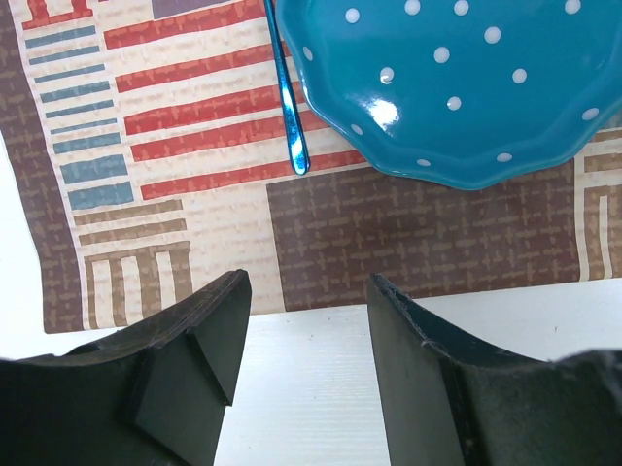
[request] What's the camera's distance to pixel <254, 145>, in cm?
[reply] 23 cm
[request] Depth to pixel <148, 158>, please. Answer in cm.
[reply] 24 cm
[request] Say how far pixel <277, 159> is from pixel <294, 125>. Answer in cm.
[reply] 2 cm
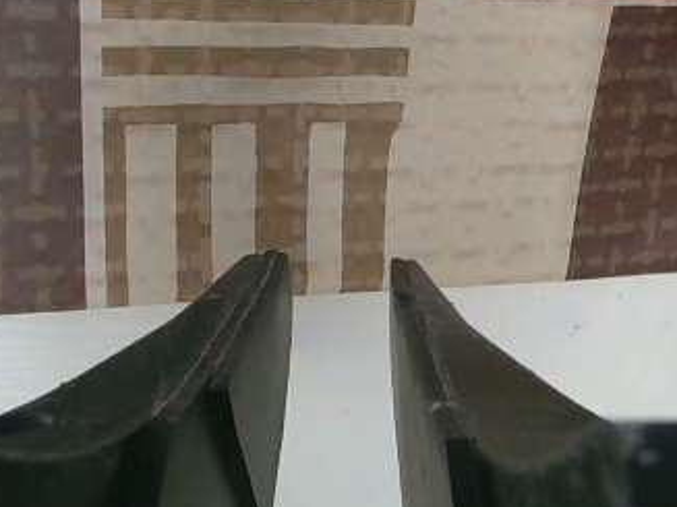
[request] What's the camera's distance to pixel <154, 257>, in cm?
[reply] 21 cm
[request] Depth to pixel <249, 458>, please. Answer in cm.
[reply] 12 cm
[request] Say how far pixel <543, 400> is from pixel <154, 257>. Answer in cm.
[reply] 15 cm
